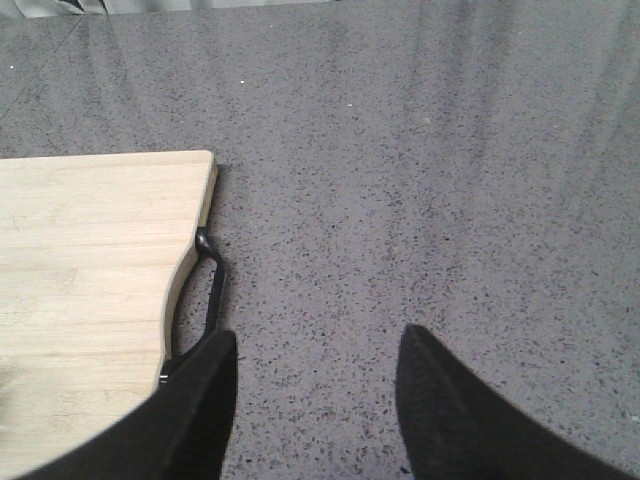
1. Range to the point at (58, 124)?
a) 17.5 in
b) 11.1 in
a
2. Range to the point at (530, 16)?
a) 87.5 in
b) 34.6 in
c) 21.8 in
d) 55.0 in
c
3. Range to the point at (272, 66)?
a) 19.8 in
b) 13.4 in
a
4. Range to the point at (405, 193)?
a) 25.8 in
b) 13.9 in
c) 7.5 in
d) 47.7 in
b
5. Range to the point at (15, 424)?
a) 16.4 in
b) 4.9 in
c) 2.7 in
d) 9.0 in
d
6. Range to the point at (421, 311)?
a) 50.1 in
b) 11.0 in
c) 23.5 in
d) 106.7 in
b
7. the depth at the point at (263, 275)?
a) 5.3 in
b) 8.0 in
c) 12.0 in
c
8. I'd like to know the distance between the point at (405, 193) and the point at (530, 16).
a) 7.6 in
b) 13.3 in
b
